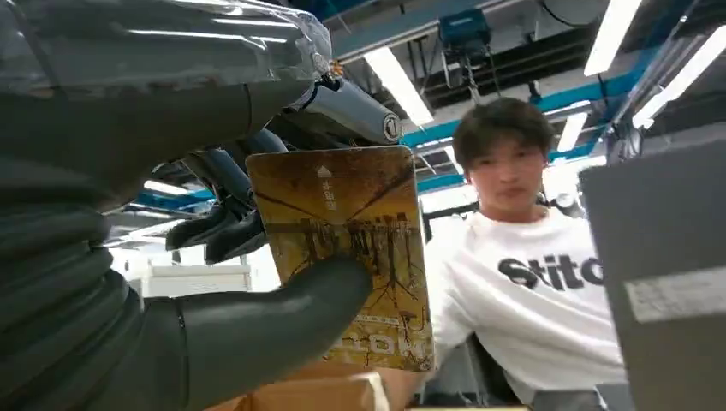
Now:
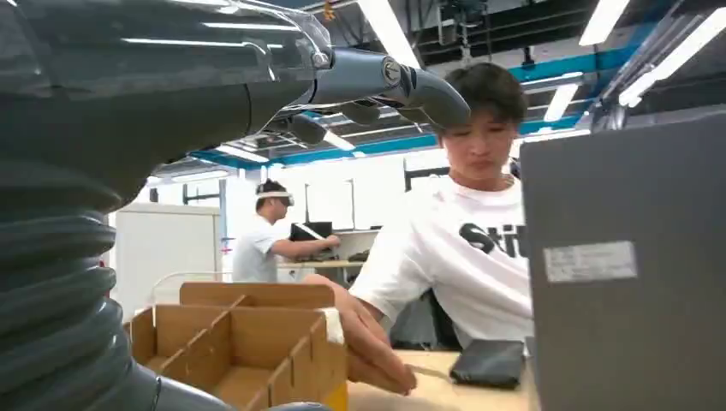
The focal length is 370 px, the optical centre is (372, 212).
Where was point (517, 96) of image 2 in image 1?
[542, 122]
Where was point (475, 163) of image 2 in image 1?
[506, 191]
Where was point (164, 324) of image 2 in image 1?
hidden
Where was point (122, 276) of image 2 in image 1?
hidden
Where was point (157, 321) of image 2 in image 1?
hidden
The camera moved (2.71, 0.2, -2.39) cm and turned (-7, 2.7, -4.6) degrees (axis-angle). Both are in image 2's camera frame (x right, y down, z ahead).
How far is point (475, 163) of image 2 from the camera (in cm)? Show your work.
Same point in image 1: (506, 191)
Lens distortion: small
Corrected for the turn = (506, 191) rotated by (7, -2.7, 4.6) degrees = (491, 156)
Shift in x = 491 - 475 = 16 px
Pixels from centre = 491 - 372 = 119 px
Depth = (focal length * move right - pixels from centre * move ahead) / shift = (370 * 2.71 - 119 * (-2.39)) / 16 = (1002.7 - (-284.41)) / 16 = 1287.11 / 16 = 80.4 cm
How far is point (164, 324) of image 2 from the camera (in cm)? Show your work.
Same point in image 1: hidden, so can't triangulate
Depth ≈ 37.6 cm
